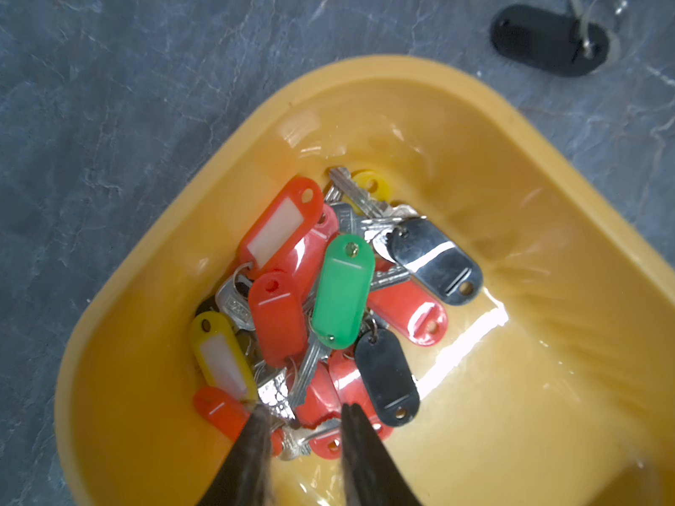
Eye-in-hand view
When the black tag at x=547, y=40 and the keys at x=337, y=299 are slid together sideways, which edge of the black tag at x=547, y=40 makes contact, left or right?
left
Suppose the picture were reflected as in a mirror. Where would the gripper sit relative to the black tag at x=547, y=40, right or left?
right
